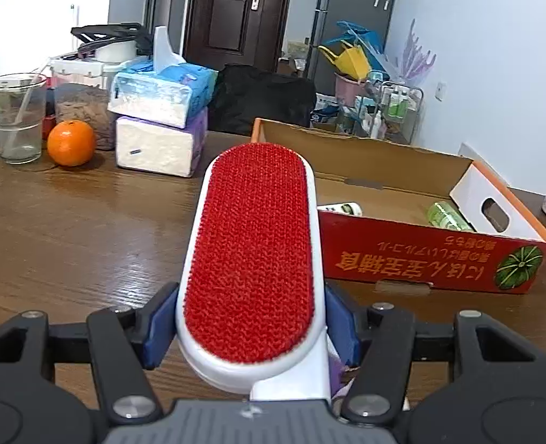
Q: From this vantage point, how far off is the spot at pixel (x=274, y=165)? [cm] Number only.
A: 19.1
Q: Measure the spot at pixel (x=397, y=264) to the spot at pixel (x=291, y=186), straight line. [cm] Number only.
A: 21.3
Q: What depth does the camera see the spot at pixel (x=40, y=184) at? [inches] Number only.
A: 16.3
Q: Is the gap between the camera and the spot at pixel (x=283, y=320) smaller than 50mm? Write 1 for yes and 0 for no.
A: 0
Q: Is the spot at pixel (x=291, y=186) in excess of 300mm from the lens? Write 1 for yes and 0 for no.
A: 0
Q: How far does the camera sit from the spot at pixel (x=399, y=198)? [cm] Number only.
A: 54.3
